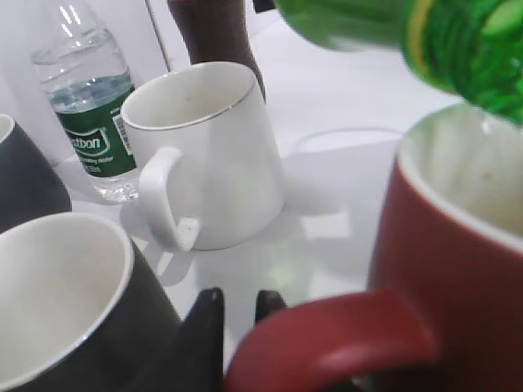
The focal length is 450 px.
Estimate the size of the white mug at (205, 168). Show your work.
Physical span ≈ 12.0 cm
Edges: (178, 71), (227, 247)
Span in the image = √((227 - 178)² + (247 - 71)²) = 183 px
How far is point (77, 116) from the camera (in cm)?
30.4
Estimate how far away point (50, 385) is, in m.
0.133
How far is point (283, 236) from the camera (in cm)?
27.2
